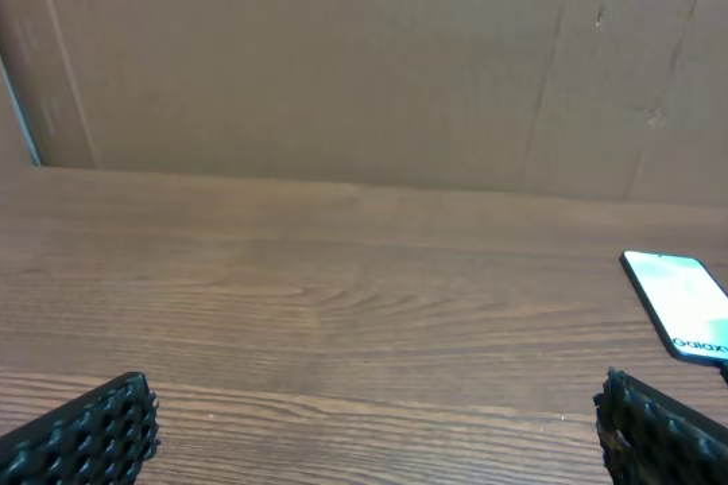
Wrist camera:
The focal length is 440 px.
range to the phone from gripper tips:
383 mm.
